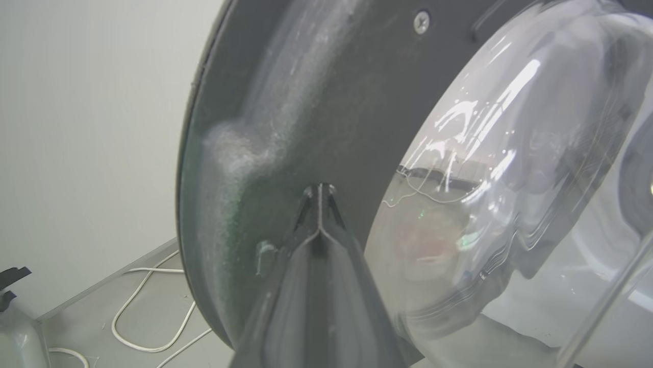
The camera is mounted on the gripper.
estimated depth of the spot at (150,297):
728 mm
closer one (the spot at (196,339), the spot at (41,202)):
the spot at (41,202)
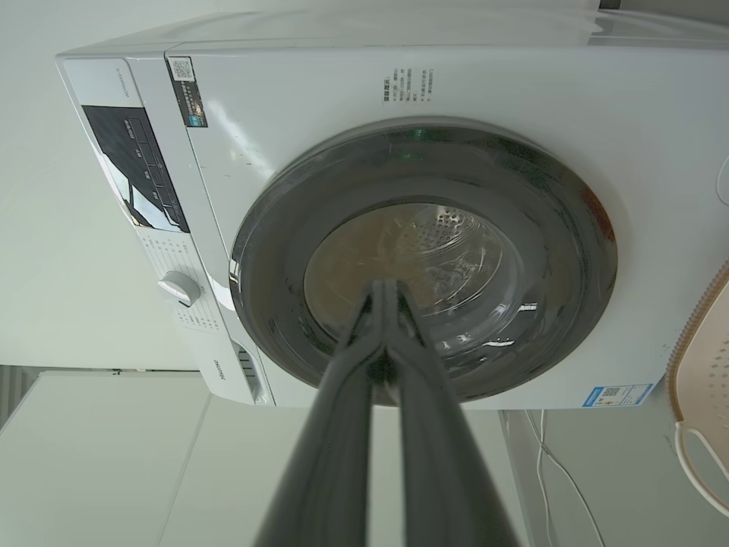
estimated depth of the spot at (99,222):
1097 mm
closer one (the spot at (14,116), the spot at (522,88)):
the spot at (522,88)
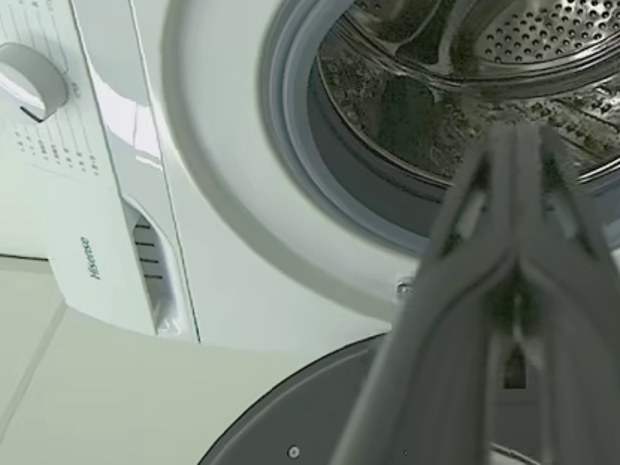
estimated depth of the spot at (157,91):
540 mm
closer one (the spot at (265,94), the spot at (81,244)):
the spot at (265,94)
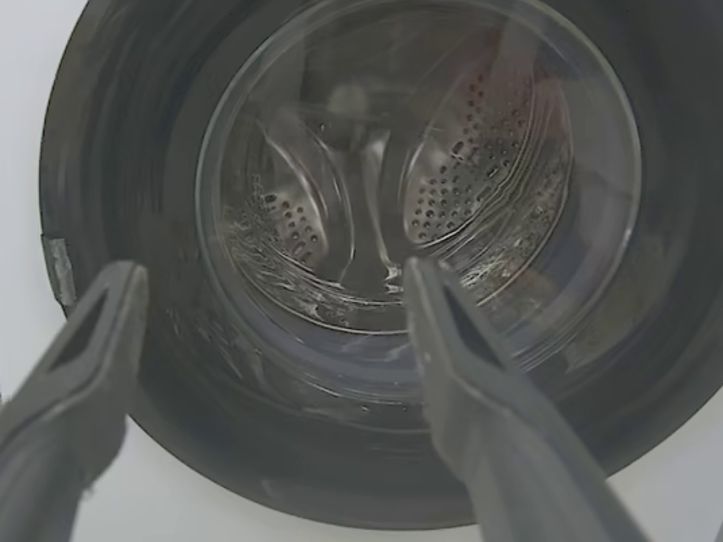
estimated depth of the spot at (258,3):
389 mm
